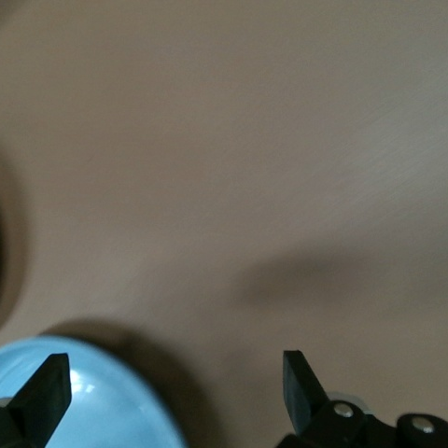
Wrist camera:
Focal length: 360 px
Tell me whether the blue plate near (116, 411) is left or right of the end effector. Aligning the TCP with the blue plate near (116, 411) requires a shift to the left.
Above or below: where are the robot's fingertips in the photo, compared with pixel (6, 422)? In the photo, the robot's fingertips are above pixel (6, 422).
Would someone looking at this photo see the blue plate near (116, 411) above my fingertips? No.
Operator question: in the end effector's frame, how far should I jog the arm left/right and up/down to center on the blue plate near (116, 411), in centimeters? The in-plane displacement from the gripper axis to the blue plate near (116, 411) amounts to 4.5 cm left and 7.0 cm down.
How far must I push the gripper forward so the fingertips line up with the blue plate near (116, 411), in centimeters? Along the tool axis, the blue plate near (116, 411) sits beyond the tool tip by 6.5 cm.
